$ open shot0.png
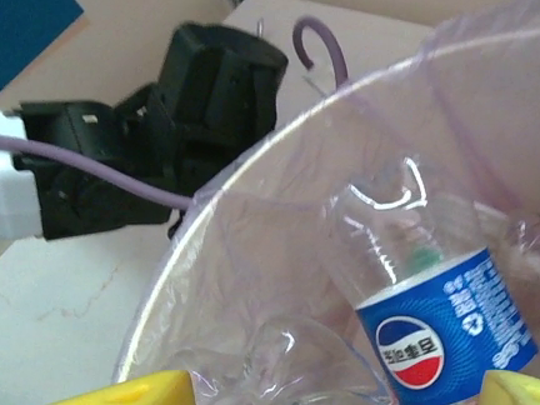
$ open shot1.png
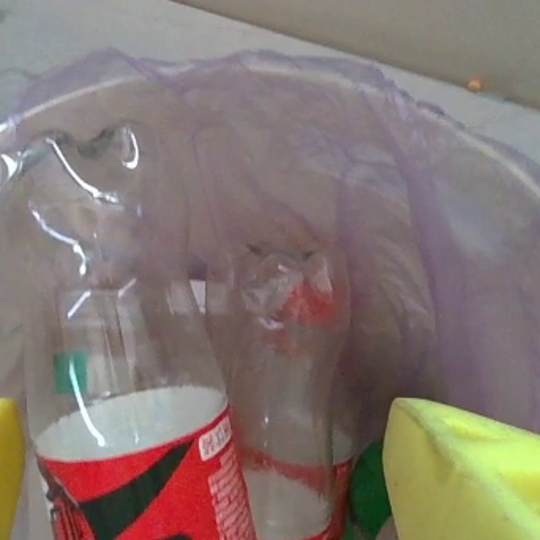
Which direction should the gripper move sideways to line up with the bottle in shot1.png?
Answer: left
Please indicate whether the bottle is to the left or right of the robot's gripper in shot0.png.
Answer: right
